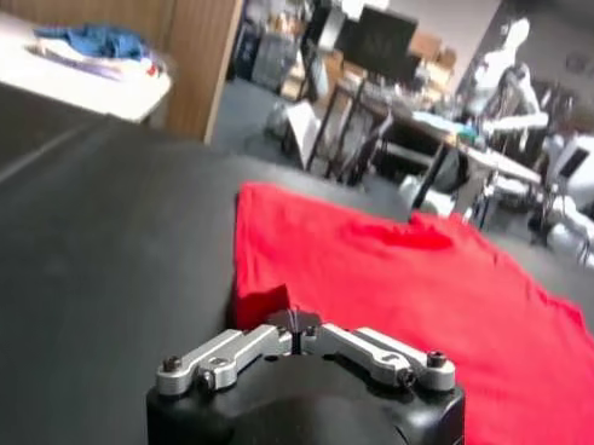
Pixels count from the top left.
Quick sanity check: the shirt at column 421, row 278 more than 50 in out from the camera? No.
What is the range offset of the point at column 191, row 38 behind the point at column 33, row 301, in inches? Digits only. 35.3
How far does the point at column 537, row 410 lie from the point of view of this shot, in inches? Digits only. 14.3
